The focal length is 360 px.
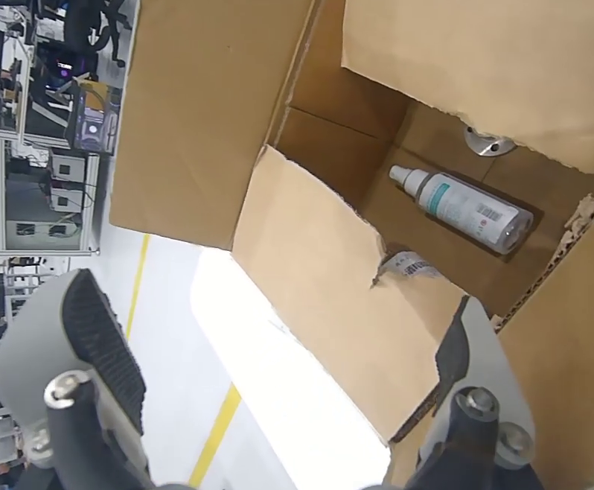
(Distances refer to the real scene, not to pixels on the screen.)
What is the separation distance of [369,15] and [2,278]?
6192 millimetres

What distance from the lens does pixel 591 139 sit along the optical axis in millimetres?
181

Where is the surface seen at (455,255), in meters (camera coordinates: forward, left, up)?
(0.356, -0.155, -0.010)

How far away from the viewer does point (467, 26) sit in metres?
0.22

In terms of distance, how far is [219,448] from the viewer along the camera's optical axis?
72.58 inches

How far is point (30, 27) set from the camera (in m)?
2.99

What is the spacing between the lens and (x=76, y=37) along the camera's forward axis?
9.042 feet

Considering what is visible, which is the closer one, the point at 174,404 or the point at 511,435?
the point at 511,435

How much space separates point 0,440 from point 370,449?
605.2 cm

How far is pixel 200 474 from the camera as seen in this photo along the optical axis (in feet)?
6.57

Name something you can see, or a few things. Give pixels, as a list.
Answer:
- clear spray bottle (460, 205)

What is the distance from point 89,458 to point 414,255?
1.086 feet

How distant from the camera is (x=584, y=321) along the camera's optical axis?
0.15 meters

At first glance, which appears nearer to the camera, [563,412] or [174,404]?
[563,412]

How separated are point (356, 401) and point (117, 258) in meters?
3.32

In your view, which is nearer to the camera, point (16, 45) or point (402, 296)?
point (402, 296)

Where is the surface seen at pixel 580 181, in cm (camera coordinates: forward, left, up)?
(28.7, -22.5, 5.1)

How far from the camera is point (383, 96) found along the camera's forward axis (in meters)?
0.36
